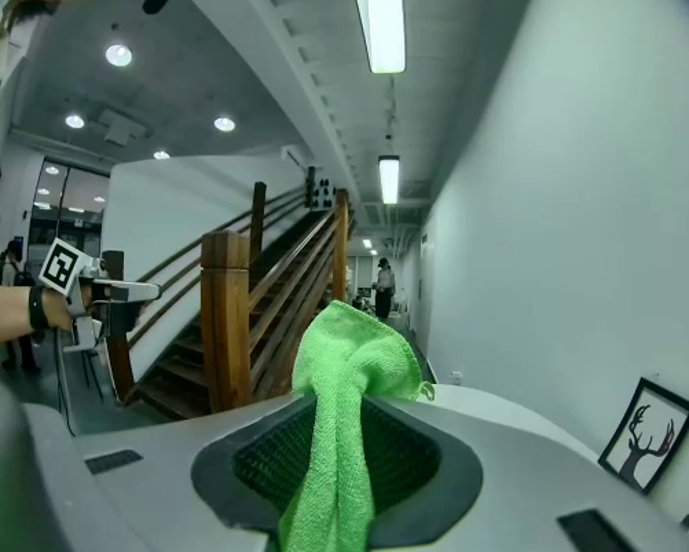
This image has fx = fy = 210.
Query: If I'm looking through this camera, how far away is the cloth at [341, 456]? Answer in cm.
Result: 8.7 cm
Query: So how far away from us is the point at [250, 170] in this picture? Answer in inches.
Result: 116.9 in
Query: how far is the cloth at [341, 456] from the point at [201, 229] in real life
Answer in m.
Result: 2.753 m
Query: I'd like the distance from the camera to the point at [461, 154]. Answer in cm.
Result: 142.4 cm
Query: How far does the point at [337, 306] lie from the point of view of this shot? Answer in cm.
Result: 13.3 cm
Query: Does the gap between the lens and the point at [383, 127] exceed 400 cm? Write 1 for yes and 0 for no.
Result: 0
